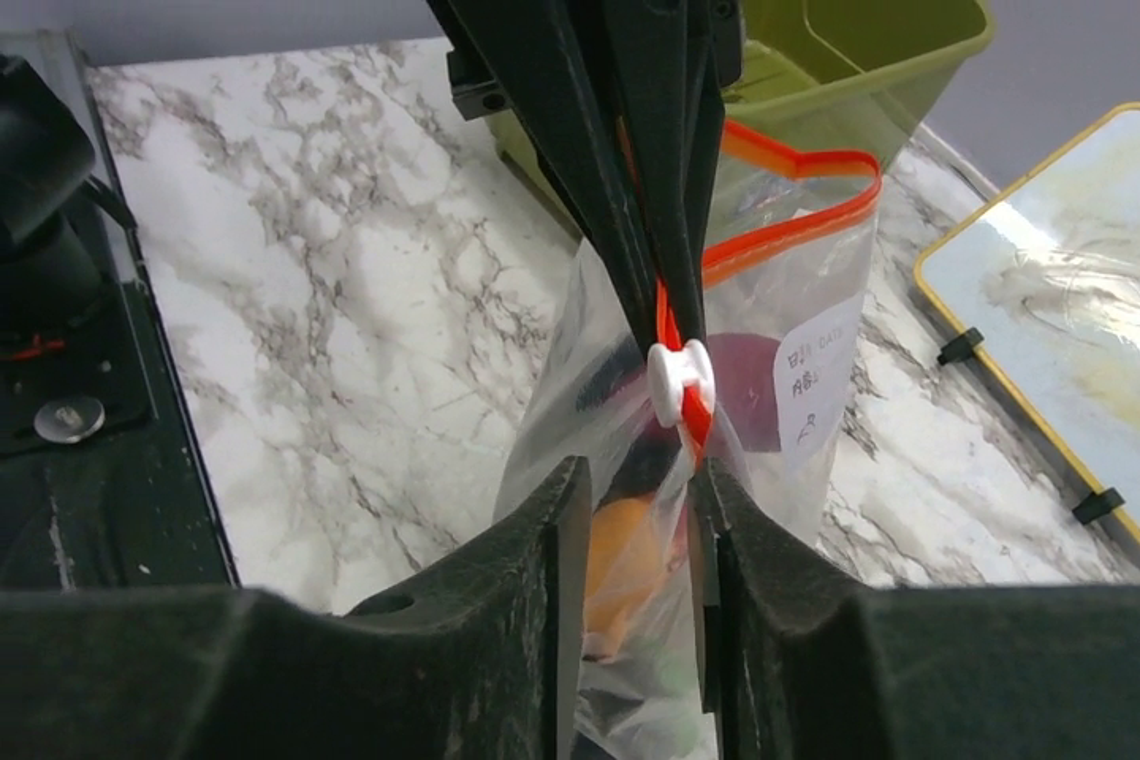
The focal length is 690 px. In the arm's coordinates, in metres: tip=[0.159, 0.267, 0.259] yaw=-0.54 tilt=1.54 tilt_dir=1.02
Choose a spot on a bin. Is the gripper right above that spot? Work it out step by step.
Bin: at (833, 102)
Spot straight below the gripper: (626, 511)
Gap right in the picture ≈ 0.134 m
Gap up in the picture ≈ 0.327 m
Picture right, in the arm's axes = (cos(yaw), sin(yaw)) = (cos(-0.54), sin(-0.54)) = (0.858, -0.514)
Picture up, in the arm's axes = (-sin(yaw), cos(yaw)) = (0.514, 0.858)
Move = gap right × picture right + gap up × picture up = 0.134 × (0.858, -0.514) + 0.327 × (0.514, 0.858) = (0.283, 0.212) m
New position = tip + move = (0.159, 0.267) + (0.283, 0.212) = (0.442, 0.479) m
Length of the move = √(0.283² + 0.212²) = 0.354 m
Lined up (within 0.02 m)? 0.354 ≥ 0.02, so no
